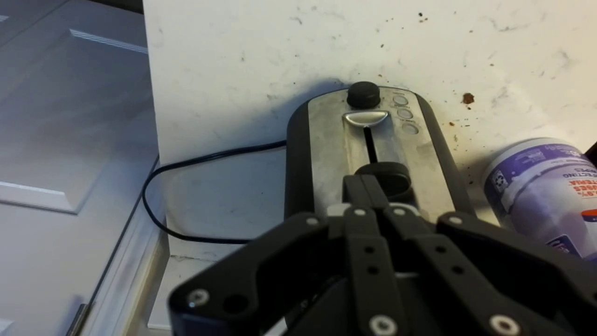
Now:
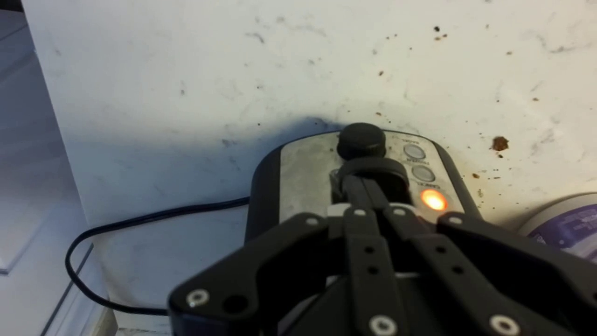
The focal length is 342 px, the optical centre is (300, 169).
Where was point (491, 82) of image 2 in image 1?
[459, 52]
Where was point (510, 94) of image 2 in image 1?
[474, 61]
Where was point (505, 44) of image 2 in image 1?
[468, 25]
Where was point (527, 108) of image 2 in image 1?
[486, 72]
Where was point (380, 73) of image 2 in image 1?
[381, 45]
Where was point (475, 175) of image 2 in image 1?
[451, 123]
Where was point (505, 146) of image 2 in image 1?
[472, 100]
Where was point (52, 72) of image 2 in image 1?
[154, 44]
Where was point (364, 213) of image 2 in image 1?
on the gripper
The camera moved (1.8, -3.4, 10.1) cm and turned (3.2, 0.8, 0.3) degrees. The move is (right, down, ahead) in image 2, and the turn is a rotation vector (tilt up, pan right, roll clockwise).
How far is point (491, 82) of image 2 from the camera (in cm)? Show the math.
In image 1: (459, 52)
Lens distortion: small
With the camera's turn undone = (459, 52) rotated by (-3.2, -0.8, -0.3) degrees = (450, 73)
Shift in x = 450 - 491 = -41 px
Pixels from centre = 450 - 300 = 150 px
Depth = (focal length * move right - pixels from centre * move ahead) / shift = (342 * 1.8 - 150 * 10.1) / (-41) = (615.6 - 1515) / (-41) = -899.4 / (-41) = 21.9 cm
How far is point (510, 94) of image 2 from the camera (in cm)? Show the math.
In image 1: (474, 61)
Lens distortion: small
With the camera's turn undone = (474, 61) rotated by (-3.2, -0.8, -0.3) degrees = (465, 81)
Shift in x = 465 - 510 = -45 px
Pixels from centre = 465 - 300 = 165 px
Depth = (focal length * move right - pixels from centre * move ahead) / shift = (342 * 1.8 - 165 * 10.1) / (-45) = (615.6 - 1666.5) / (-45) = -1050.9 / (-45) = 23.4 cm
